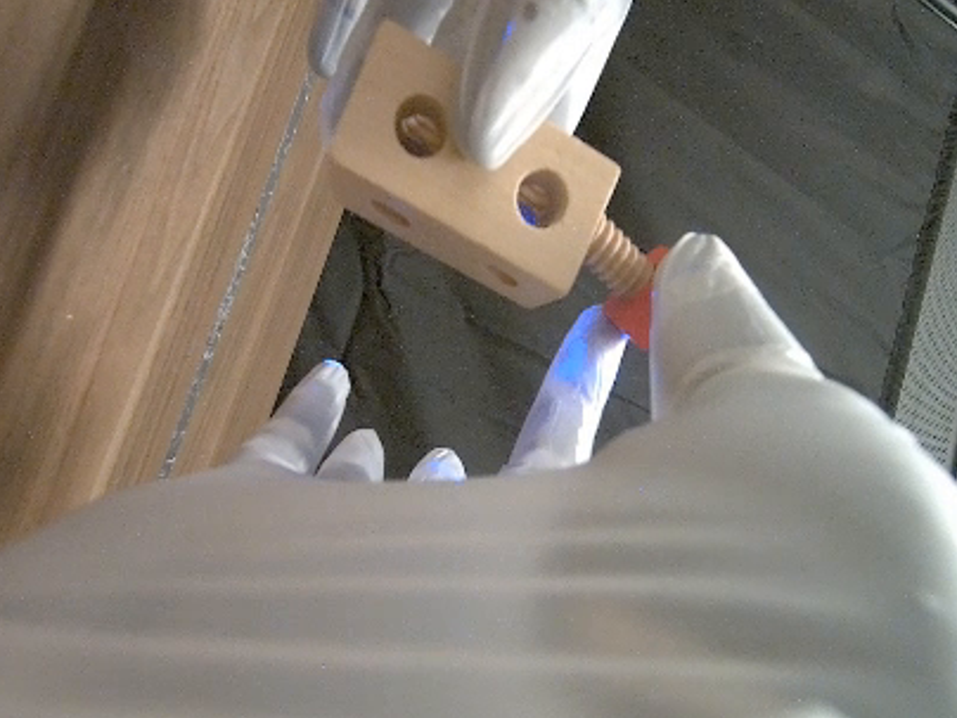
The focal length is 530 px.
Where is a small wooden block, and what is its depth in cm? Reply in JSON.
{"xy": [448, 204], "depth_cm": 11.5}
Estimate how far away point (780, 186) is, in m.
0.748
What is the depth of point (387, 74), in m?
0.112
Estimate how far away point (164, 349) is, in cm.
26.6
